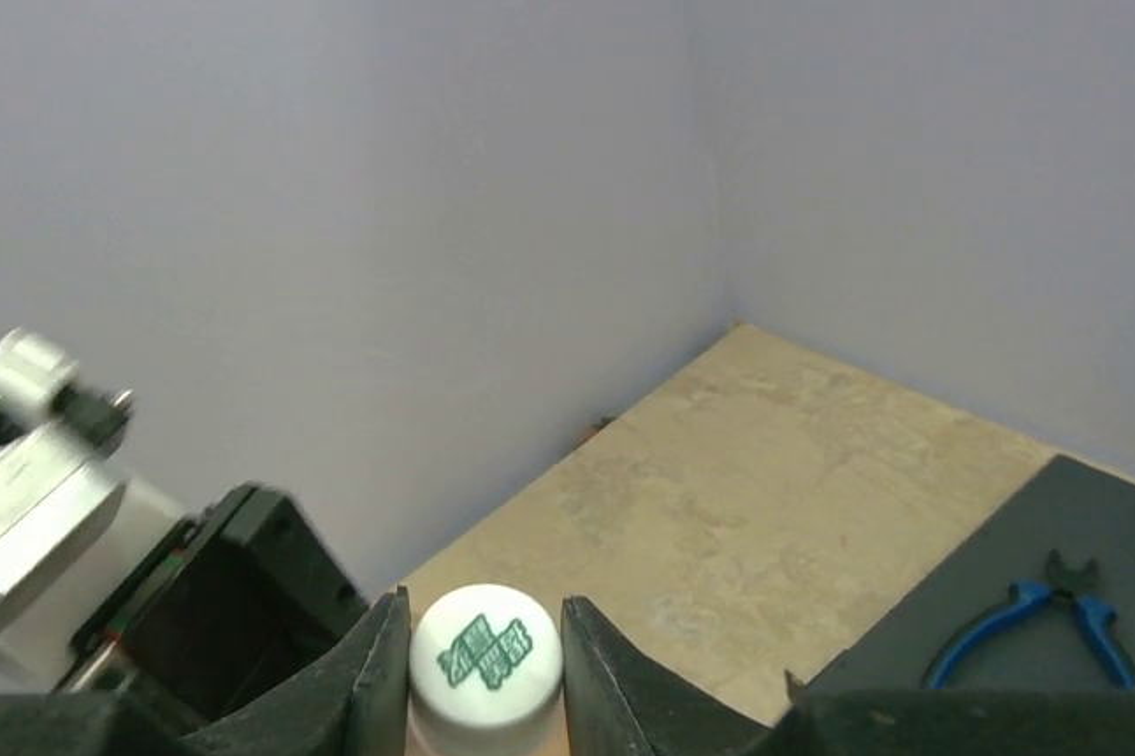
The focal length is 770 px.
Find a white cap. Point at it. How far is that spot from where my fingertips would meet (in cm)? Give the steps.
Where the fingertips would meet: at (488, 619), depth ≈ 14.6 cm
White cap: at (473, 625), depth ≈ 12.1 cm
Ahead = object depth − fingertip depth = 12.1 − 14.6 = -2.5 cm
Right of the fingertips ≈ -0.2 cm
Down from the fingertips ≈ -0.5 cm
Total distance = √(ahead² + right² + down²) = √((-2.5)² + (-0.2)² + (-0.5)²) = 2.6 cm
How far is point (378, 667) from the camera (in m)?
0.101
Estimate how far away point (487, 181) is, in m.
0.676
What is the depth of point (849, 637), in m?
0.580
